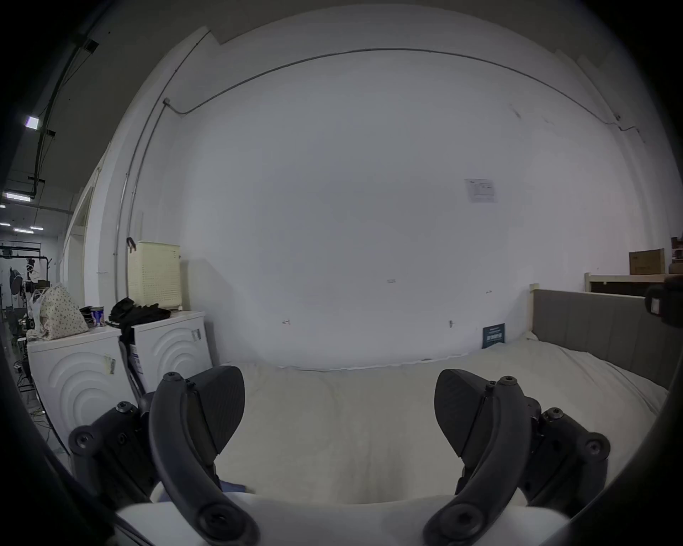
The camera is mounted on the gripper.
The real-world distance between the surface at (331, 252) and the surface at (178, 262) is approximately 1.157 m.
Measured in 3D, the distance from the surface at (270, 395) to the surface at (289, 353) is 0.440 m.
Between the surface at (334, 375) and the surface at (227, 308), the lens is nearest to the surface at (334, 375).
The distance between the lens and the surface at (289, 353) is 1.178 m.
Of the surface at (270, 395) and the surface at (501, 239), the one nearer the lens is the surface at (270, 395).
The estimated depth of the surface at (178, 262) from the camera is 1.192 m.
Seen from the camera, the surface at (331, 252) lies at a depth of 1.149 m.
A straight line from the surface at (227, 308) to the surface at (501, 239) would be 1.868 m long.
